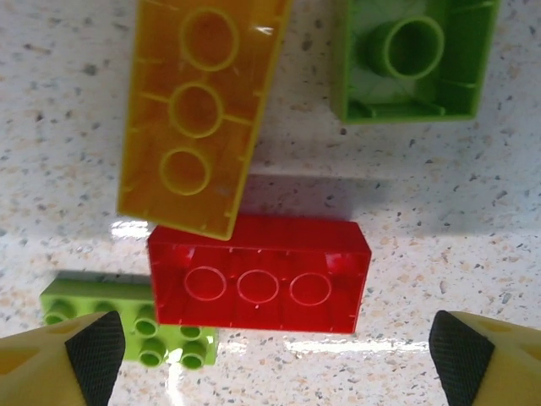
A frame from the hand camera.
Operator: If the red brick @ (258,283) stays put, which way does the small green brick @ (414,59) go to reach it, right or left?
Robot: Left
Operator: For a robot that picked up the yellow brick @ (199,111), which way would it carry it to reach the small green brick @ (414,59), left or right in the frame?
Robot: Right
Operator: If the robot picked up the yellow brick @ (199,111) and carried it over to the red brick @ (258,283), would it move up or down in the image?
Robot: Down
